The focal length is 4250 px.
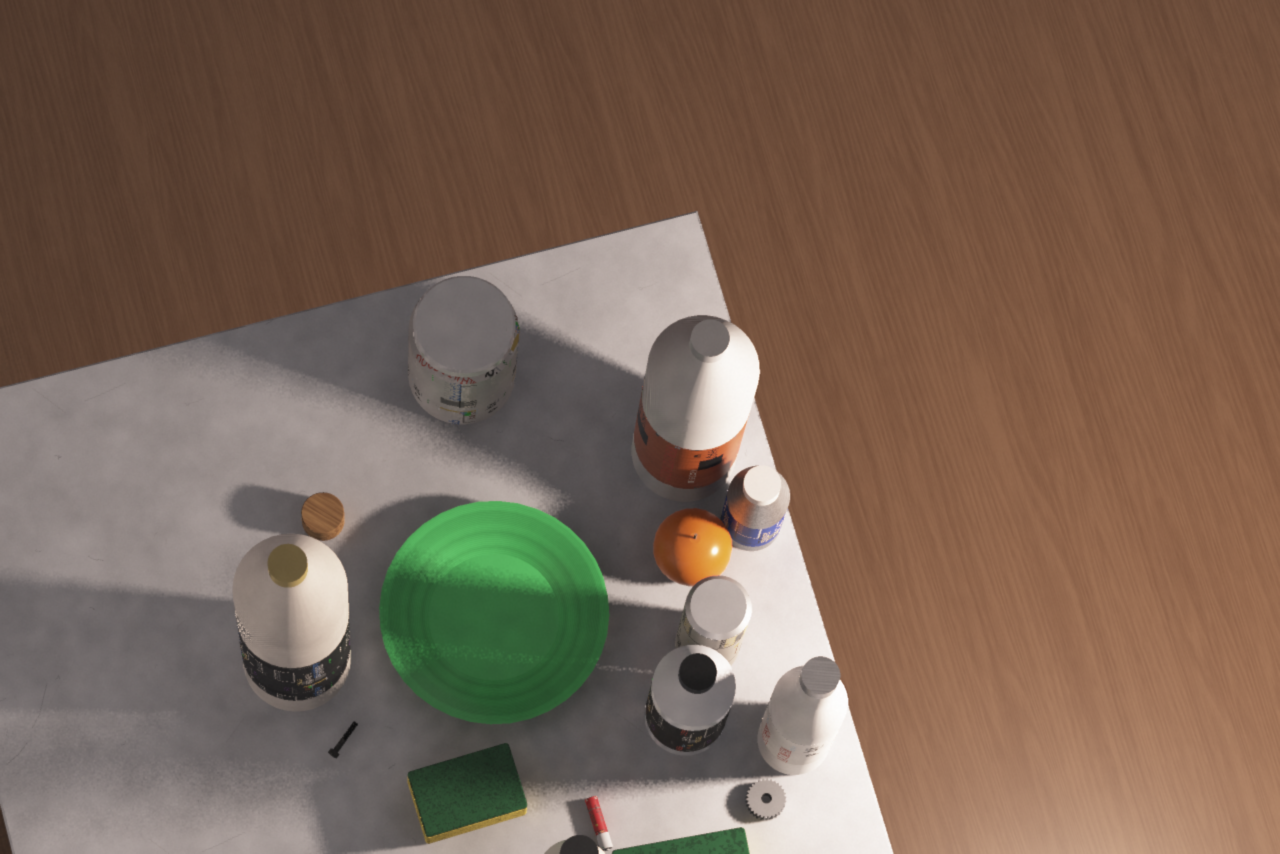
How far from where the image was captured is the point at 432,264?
4242 millimetres

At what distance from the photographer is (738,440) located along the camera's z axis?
3422 millimetres

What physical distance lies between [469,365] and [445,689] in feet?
0.88

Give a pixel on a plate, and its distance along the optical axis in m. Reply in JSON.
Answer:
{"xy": [494, 612], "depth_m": 3.490}

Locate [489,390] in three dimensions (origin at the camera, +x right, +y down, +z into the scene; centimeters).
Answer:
(-12.3, -3.0, 345.9)

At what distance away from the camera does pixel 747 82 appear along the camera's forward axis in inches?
169.91

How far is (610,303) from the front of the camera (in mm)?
3576

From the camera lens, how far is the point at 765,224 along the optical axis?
4273 millimetres

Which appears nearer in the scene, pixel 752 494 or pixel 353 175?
pixel 752 494

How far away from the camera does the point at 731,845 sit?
134.66 inches

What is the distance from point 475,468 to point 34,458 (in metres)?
0.36

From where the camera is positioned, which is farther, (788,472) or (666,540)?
(788,472)

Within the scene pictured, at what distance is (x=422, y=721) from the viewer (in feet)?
11.37

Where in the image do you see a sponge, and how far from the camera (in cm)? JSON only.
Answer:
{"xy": [467, 793], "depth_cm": 341.4}

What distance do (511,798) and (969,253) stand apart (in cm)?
107.5

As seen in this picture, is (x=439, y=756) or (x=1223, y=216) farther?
(x=1223, y=216)

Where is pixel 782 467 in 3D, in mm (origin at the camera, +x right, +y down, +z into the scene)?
(141, 40, 4202)

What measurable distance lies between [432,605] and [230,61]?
0.98 metres

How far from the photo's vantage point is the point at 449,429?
11.603 ft
